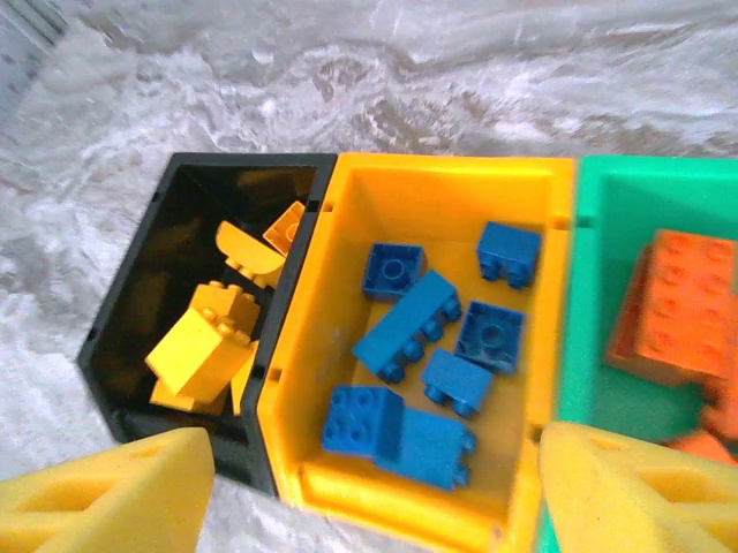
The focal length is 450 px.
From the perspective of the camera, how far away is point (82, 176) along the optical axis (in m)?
0.442

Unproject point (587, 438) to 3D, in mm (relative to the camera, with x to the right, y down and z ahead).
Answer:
(39, 29, 81)

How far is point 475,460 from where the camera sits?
234mm

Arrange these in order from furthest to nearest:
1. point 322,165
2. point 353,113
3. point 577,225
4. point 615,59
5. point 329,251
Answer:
point 353,113 → point 615,59 → point 322,165 → point 329,251 → point 577,225

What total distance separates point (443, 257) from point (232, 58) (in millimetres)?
320

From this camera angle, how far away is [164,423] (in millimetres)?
253

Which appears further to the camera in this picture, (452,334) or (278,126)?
(278,126)

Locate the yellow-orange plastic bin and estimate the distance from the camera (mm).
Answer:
(444,167), 226 mm

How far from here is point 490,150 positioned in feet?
1.022

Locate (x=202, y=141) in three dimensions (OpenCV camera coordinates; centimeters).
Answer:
(-15.3, -12.4, 40.8)

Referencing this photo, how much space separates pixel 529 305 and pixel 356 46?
281mm

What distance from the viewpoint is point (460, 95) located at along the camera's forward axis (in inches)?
13.34

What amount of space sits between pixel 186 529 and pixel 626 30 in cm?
38.8

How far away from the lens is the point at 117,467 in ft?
0.240

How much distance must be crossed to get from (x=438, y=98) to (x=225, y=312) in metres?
0.223

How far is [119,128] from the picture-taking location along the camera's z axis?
17.97 inches

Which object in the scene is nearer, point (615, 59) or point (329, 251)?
point (329, 251)

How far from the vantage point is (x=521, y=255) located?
237 millimetres
